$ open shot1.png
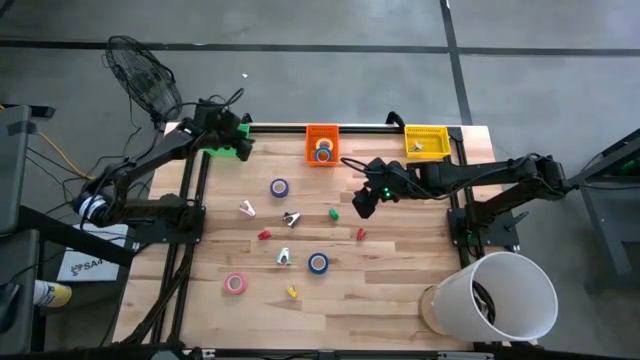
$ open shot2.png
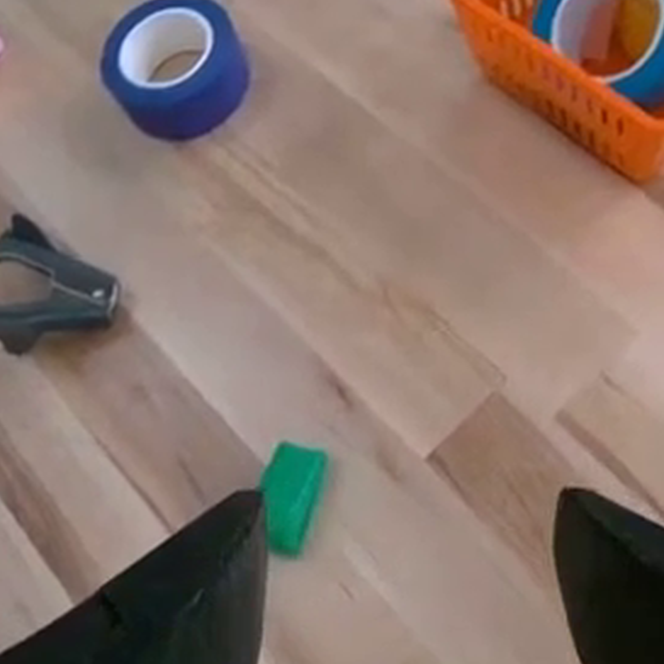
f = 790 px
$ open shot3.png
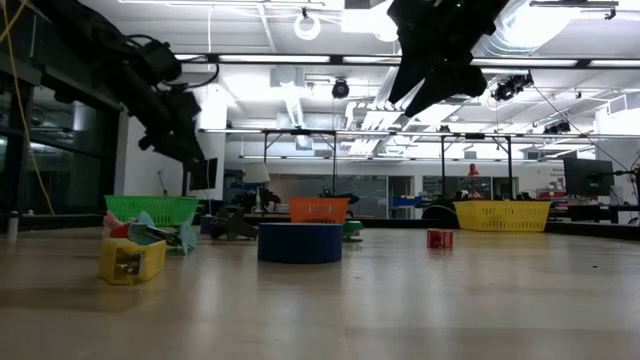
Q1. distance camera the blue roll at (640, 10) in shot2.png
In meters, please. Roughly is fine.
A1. The picture puts the blue roll at (640, 10) in shot2.png at a depth of 0.29 m.

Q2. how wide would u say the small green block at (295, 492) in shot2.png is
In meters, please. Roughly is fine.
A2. The real width of the small green block at (295, 492) in shot2.png is roughly 0.02 m.

